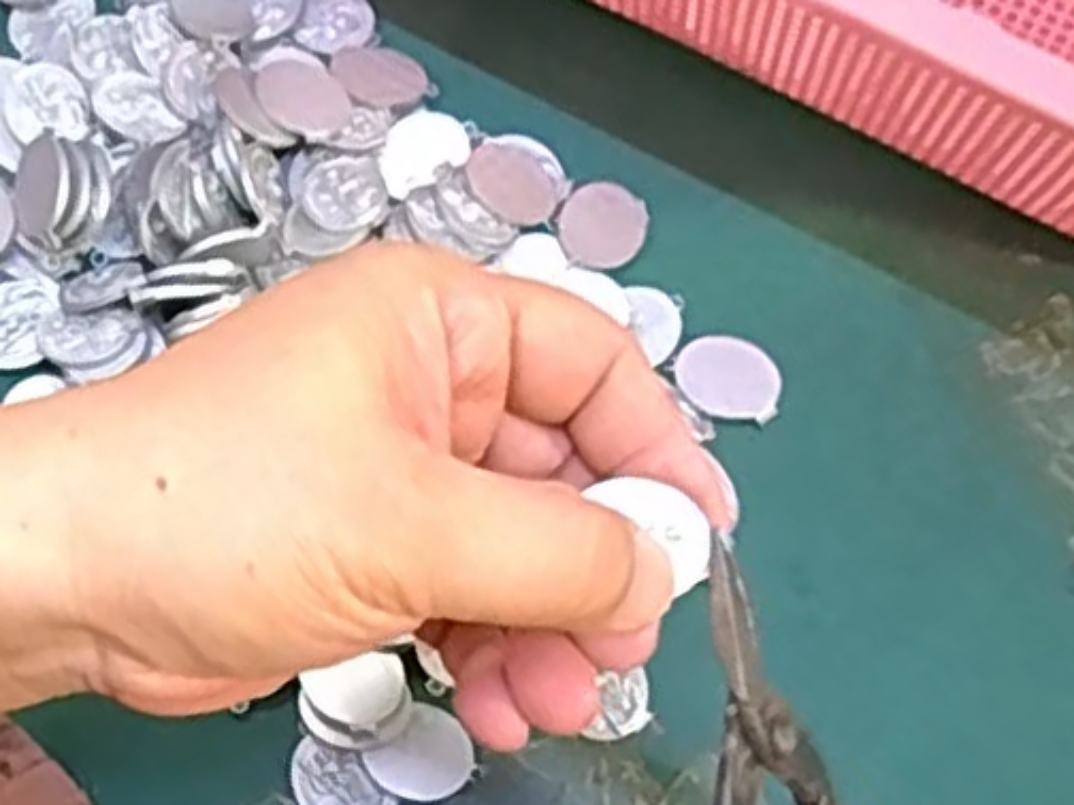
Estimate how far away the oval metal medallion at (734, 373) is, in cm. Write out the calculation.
Opposite edges: (672, 378), (782, 378)
Actual size: about 2.7 cm
Apparent size = 782 - 672 = 110 px
Focal length: about 1340 px
Distance = focal length * actual size / apparent size = 1340 * 2.7 / 110 = 32.9 cm
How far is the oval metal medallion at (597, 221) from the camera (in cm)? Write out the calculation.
Opposite edges: (555, 225), (649, 225)
Actual size: about 2.4 cm
Apparent size = 649 - 555 = 94 px
Distance = focal length * actual size / apparent size = 1340 * 2.4 / 94 = 34.2 cm
